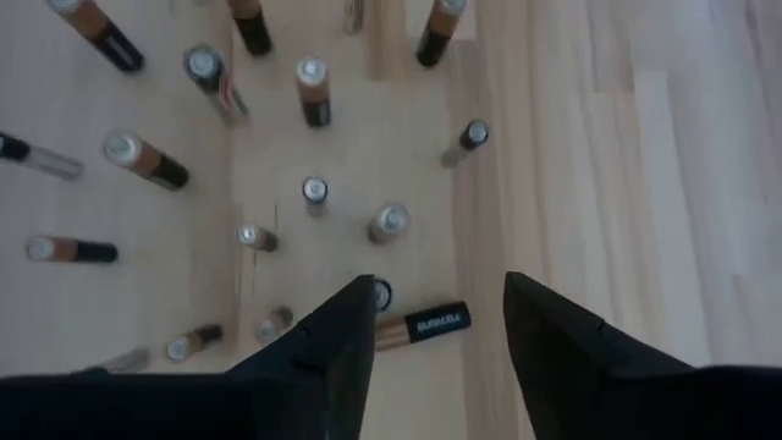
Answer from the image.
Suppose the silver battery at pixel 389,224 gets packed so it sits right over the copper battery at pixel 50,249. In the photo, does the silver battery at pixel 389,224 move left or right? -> left
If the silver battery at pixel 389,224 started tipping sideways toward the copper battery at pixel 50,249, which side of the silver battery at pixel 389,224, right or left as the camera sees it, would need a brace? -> left
